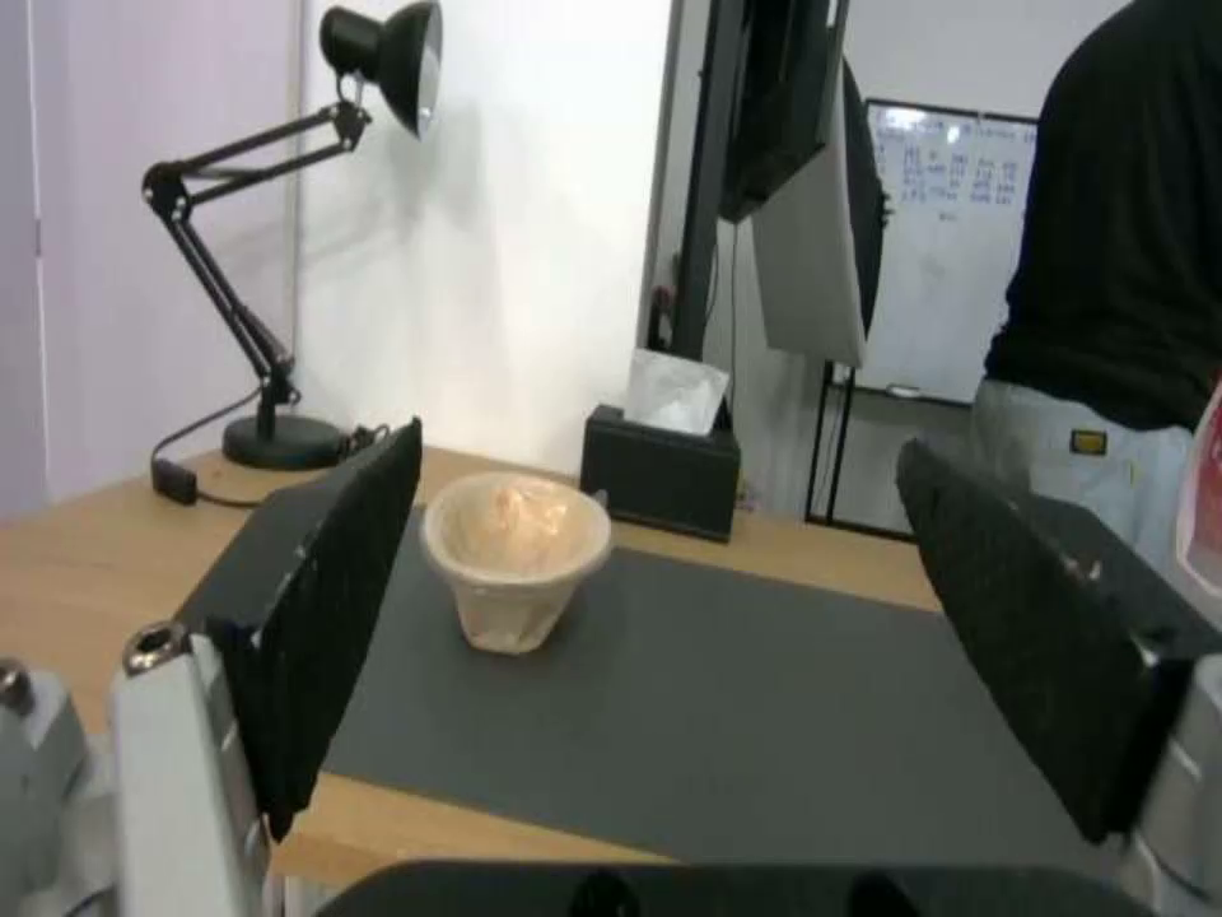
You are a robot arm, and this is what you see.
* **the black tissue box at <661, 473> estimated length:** 0.19 m.
